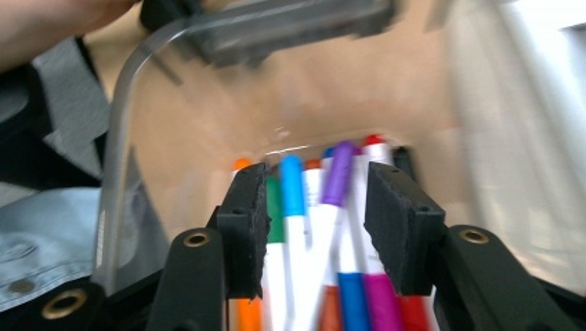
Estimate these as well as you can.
Input: Would the surface at <466, 39> be farther from the viewpoint than the surface at <358, 306>?
Output: yes
Input: Camera distance of the surface at <136, 257>, in millimeters? Just the number.
Output: 122
Input: The surface at <163, 162> — depth, in millimeters? Just the number.
Output: 156
Input: So how far away from us is the surface at <138, 197> in this picture, in millimeters? Just the number.
Output: 130
Input: Depth to the surface at <427, 28>, please. [millimeters] Just the number.
Output: 255
